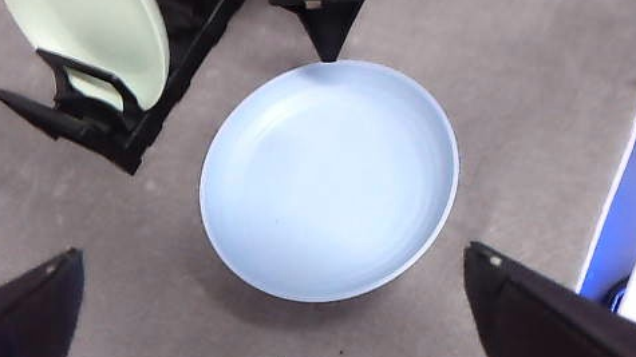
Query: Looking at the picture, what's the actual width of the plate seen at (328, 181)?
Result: 19.8 cm.
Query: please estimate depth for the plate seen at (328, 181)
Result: 47.7 cm.
